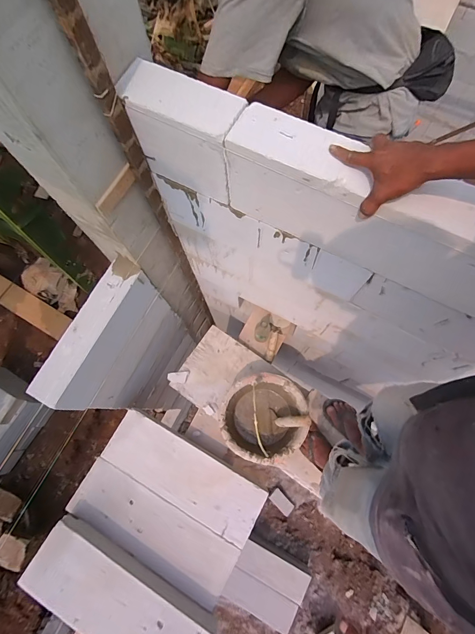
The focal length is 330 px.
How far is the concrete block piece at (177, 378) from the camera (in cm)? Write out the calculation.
Endpoints: (167, 377), (187, 377)
Physical size ~ 8.5 cm
Size in pixels = 187 - 167 = 20 px
Distance from the camera = focal length * physical size / size in pixels = 330 * 8.5 / 20 = 140.2 cm
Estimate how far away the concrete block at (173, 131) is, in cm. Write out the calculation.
Endpoints: (136, 60), (227, 204)
Physical size ~ 36.1 cm
Size in pixels = sqrt((227 - 136)**2 + (204 - 60)**2) = 170 px
Distance from the camera = focal length * physical size / size in pixels = 330 * 36.1 / 170 = 70.1 cm
